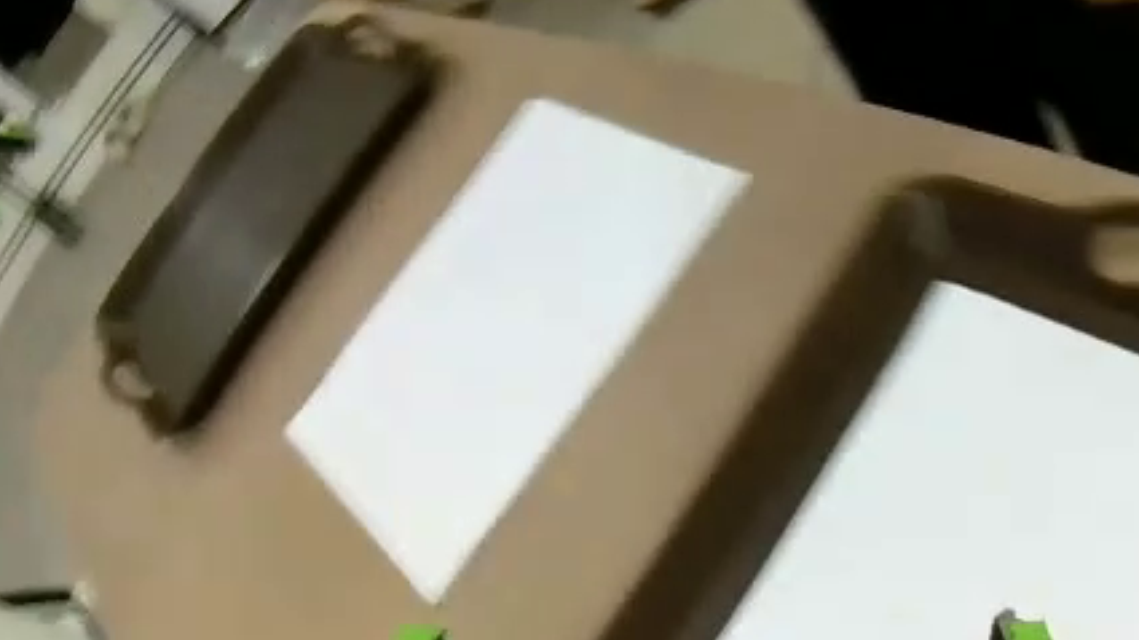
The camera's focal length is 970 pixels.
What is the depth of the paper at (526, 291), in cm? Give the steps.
Physical size ≈ 29.4 cm
Opposite edges: (359, 518), (641, 137)
Size in pixels = sqrt((641 - 359)^2 + (518 - 137)^2) = 474 px
Distance = focal length * physical size / size in pixels = 970 * 29.4 / 474 = 60.2 cm
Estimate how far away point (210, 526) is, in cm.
63.8
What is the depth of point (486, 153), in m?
0.667
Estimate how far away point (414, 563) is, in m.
0.525
